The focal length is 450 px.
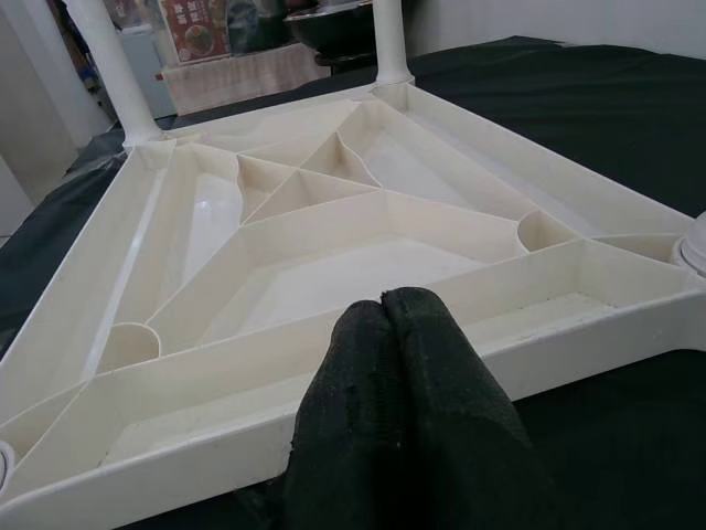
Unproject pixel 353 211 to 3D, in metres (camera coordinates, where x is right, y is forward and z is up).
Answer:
(-0.002, 0.299, 0.034)

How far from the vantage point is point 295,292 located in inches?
10.59

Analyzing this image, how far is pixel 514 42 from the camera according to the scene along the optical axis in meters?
0.810

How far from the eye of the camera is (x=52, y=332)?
0.766ft

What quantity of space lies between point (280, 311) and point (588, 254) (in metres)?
0.162

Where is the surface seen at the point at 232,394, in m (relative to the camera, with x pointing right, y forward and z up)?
(-0.055, 0.198, -0.058)

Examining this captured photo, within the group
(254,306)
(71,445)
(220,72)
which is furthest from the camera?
(220,72)

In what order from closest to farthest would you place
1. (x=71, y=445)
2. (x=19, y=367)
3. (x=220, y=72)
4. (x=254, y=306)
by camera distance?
(x=71, y=445), (x=19, y=367), (x=254, y=306), (x=220, y=72)

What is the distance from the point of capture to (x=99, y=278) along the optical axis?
288 mm

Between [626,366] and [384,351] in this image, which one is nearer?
[384,351]

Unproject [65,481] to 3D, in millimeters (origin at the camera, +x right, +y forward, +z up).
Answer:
(-90, 137, -68)

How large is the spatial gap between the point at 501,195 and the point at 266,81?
124.3cm

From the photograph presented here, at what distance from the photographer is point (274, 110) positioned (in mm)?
536

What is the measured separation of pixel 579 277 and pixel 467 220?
0.222 ft

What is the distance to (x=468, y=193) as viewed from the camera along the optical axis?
0.328 meters

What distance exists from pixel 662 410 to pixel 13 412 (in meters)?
0.260

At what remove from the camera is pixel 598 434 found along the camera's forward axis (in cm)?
16.4

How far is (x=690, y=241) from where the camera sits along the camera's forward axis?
0.187 meters

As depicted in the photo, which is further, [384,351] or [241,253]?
[241,253]

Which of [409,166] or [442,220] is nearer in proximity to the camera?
[442,220]

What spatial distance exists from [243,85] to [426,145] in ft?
3.665

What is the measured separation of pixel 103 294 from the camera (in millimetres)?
277

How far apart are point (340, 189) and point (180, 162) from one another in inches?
9.36
